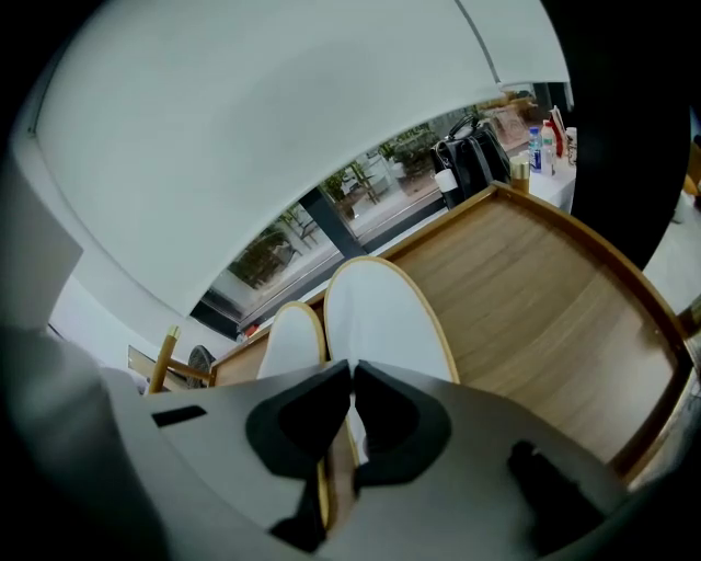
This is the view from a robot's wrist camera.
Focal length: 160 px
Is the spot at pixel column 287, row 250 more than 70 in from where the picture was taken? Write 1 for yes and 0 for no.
0
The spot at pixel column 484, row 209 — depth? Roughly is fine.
Its depth is about 6 in.
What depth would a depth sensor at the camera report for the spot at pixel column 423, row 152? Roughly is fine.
Maybe 26 in.
